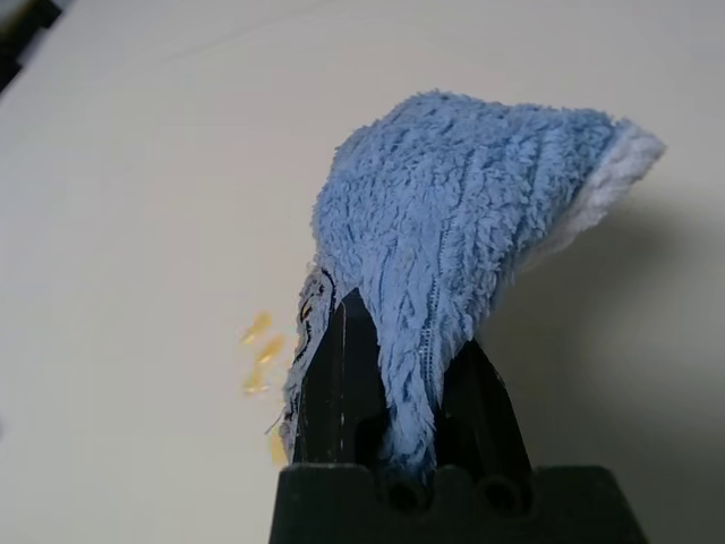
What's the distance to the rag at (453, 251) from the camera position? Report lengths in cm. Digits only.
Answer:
9
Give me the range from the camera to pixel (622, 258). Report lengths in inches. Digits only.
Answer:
7
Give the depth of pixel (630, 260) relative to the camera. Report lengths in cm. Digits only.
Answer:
17
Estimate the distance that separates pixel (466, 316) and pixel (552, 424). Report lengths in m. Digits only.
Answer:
0.10
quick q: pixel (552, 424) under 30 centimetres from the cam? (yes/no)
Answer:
Yes
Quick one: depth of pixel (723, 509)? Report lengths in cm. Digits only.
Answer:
13
